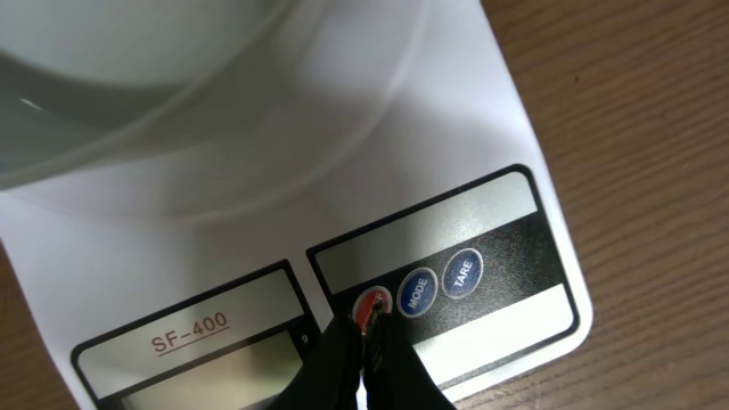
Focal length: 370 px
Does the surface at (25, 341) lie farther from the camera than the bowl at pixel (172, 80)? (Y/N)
Y

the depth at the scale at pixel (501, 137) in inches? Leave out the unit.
4.2

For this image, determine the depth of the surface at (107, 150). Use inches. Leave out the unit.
4.0

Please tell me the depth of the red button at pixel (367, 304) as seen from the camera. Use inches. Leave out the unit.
4.3

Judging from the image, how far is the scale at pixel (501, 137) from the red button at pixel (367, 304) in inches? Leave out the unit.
2.4

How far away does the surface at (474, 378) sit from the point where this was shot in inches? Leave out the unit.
4.5

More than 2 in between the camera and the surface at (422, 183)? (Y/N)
Y

